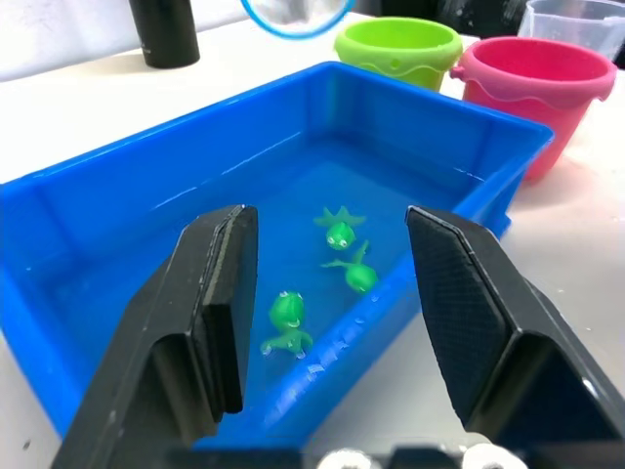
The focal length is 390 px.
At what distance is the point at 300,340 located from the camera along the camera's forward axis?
0.187 m

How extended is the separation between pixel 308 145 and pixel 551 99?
19.4 cm

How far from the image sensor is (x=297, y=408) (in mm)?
121

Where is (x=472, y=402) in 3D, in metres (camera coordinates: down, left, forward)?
(0.030, -0.029, 0.063)

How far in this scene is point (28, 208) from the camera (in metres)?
0.207

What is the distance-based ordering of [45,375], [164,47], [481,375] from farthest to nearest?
1. [164,47]
2. [45,375]
3. [481,375]

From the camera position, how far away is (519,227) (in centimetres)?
27.3

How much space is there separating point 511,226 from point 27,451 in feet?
1.046

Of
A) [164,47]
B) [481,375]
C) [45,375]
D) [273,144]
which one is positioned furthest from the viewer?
[164,47]

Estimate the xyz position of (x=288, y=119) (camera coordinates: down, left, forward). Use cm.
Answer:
(-9.3, 1.3, 31.1)

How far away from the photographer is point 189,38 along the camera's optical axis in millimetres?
544

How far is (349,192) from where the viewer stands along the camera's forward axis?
290 mm

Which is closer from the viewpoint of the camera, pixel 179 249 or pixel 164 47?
pixel 179 249

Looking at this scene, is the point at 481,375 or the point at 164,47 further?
the point at 164,47

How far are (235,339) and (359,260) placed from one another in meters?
0.174

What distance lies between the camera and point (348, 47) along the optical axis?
341mm

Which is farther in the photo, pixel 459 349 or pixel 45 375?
pixel 45 375

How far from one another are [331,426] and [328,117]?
0.260 meters

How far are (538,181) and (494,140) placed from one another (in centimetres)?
9.2

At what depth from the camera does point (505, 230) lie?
0.864ft

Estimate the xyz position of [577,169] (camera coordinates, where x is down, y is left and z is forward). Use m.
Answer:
(-0.057, -0.255, 0.336)

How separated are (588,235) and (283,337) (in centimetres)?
24.5

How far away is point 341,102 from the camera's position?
33.3cm
